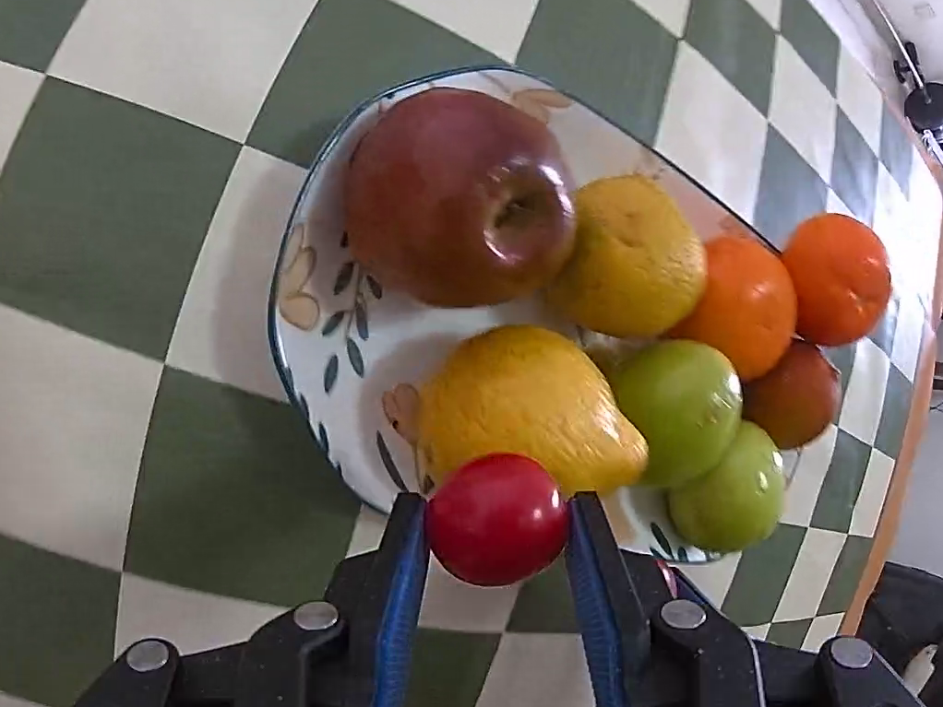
> I'd like the distance from the camera to the small red tomato. Roughly is fine. Don't use digits.
eleven centimetres
> Can you estimate how wide the small red tomato actually is? Roughly is fine. Don't use digits.
three centimetres
